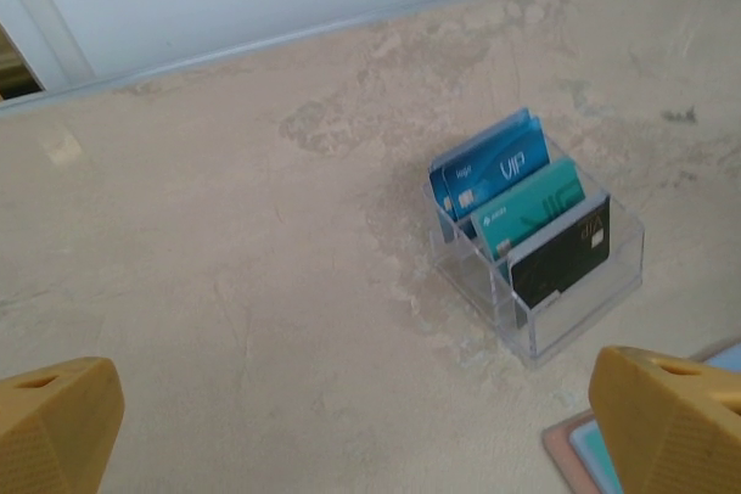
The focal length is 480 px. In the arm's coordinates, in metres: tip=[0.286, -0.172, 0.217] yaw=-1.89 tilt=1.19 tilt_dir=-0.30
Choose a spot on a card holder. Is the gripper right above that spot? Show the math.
Card holder: at (537, 329)
Spot straight below the gripper: below the picture
Error right in the picture ≈ 0.107 m
Error up in the picture ≈ 0.101 m
Picture right, in the arm's axes = (cos(yaw), sin(yaw)) = (cos(-1.89), sin(-1.89)) = (-0.314, -0.949)
Picture up, in the arm's axes = (-sin(yaw), cos(yaw)) = (0.949, -0.314)
Move = error right * picture right + error up * picture up = 0.107 * (-0.314, -0.949) + 0.101 * (0.949, -0.314) = (0.062, -0.133) m
Target = tip + move = (0.286, -0.172) + (0.062, -0.133) = (0.348, -0.305) m
Distance to move = sqrt(0.062^2 + (-0.133)^2) = 0.147 m
Lined up (within 0.02 m)? 0.147 >= 0.02, so no
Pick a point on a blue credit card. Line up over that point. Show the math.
Blue credit card: at (512, 217)
Spot straight below the gripper: below the picture
Error right in the picture ≈ 0.096 m
Error up in the picture ≈ 0.157 m
Picture right, in the arm's axes = (cos(yaw), sin(yaw)) = (cos(-1.89), sin(-1.89)) = (-0.314, -0.949)
Picture up, in the arm's axes = (-sin(yaw), cos(yaw)) = (0.949, -0.314)
Move = error right * picture right + error up * picture up = 0.096 * (-0.314, -0.949) + 0.157 * (0.949, -0.314) = (0.119, -0.140) m
Target = tip + move = (0.286, -0.172) + (0.119, -0.140) = (0.405, -0.312) m
Distance to move = sqrt(0.119^2 + (-0.140)^2) = 0.184 m
Already lined up (within 0.02 m)? 0.184 >= 0.02, so no
